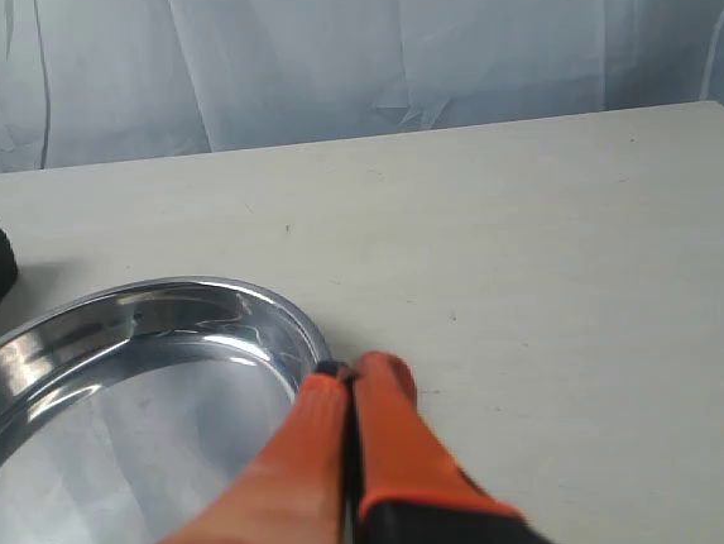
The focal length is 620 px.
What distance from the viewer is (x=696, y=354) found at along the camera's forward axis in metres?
0.367

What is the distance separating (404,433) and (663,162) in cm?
54.7

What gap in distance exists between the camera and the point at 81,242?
55.0cm

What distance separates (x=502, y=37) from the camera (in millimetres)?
686

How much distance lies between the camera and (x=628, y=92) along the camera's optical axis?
2.375 ft

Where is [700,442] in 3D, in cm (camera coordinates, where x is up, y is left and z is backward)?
(-8.4, -16.8, -32.0)

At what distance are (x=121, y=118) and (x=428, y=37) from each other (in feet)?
1.221

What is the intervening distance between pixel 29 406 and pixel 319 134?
0.463m

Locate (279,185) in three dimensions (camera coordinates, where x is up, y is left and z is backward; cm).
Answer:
(8.4, 8.0, -60.2)

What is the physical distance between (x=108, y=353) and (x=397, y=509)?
1.266 ft

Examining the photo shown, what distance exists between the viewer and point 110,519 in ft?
1.050

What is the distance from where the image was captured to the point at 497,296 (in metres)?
0.428

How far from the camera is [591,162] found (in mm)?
569

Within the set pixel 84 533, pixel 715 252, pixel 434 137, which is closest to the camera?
pixel 84 533

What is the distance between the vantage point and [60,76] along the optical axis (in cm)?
70.4

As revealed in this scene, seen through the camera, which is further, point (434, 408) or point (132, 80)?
point (132, 80)

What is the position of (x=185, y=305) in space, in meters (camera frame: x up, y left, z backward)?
(-0.023, 0.120, -0.424)

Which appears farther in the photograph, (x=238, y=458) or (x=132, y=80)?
(x=132, y=80)

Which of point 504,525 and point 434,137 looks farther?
point 434,137

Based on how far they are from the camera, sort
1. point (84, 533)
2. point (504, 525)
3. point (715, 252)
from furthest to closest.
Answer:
point (715, 252) > point (84, 533) > point (504, 525)

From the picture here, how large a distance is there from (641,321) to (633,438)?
93 millimetres

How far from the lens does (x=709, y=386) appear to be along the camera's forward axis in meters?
0.348

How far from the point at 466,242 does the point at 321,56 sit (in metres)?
0.329
